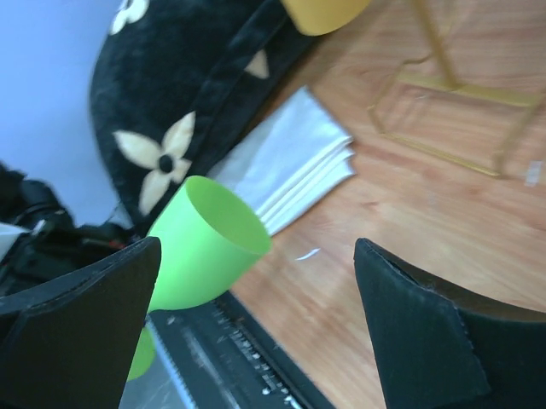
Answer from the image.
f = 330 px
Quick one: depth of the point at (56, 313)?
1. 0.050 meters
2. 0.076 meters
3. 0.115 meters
2.
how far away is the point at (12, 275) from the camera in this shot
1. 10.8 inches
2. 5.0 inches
1.
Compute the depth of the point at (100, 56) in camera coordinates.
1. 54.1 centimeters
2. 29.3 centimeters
1.
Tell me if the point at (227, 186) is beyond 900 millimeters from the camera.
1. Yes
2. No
2.
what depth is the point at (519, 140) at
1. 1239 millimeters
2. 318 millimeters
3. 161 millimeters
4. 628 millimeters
2.
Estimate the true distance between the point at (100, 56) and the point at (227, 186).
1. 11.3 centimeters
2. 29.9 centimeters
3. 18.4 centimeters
2.
